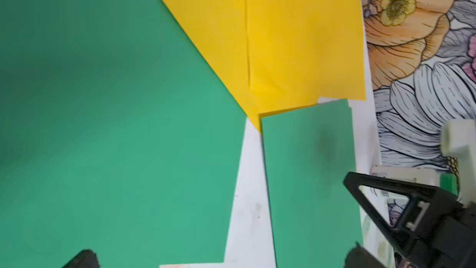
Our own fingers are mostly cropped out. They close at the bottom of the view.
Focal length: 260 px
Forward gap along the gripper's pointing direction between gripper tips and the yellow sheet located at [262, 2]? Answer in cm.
23.1 centimetres
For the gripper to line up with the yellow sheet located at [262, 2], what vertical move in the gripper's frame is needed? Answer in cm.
up by 6.8 centimetres
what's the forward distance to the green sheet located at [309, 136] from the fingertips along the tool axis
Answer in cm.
20.8 centimetres
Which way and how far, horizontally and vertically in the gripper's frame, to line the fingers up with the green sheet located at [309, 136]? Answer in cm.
right by 10.1 centimetres, then down by 7.2 centimetres
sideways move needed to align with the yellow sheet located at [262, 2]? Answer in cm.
right by 3.9 centimetres
